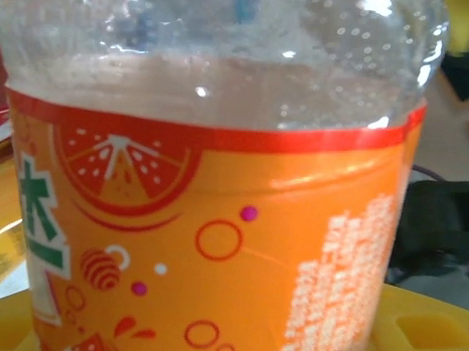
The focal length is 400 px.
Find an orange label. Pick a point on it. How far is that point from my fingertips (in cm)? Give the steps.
Where the fingertips would meet: at (207, 293), depth: about 9.4 cm
Orange label: at (210, 257), depth: about 4.8 cm
Ahead = object depth - fingertip depth = 4.8 - 9.4 = -4.6 cm
Right of the fingertips: about 0.0 cm
Down from the fingertips: about -2.1 cm
Total distance = sqrt(ahead^2 + right^2 + down^2) = sqrt((-4.6)^2 + 0.0^2 + (-2.1)^2) = 5.1 cm
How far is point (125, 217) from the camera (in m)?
0.048
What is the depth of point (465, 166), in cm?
66.9
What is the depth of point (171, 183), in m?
0.047
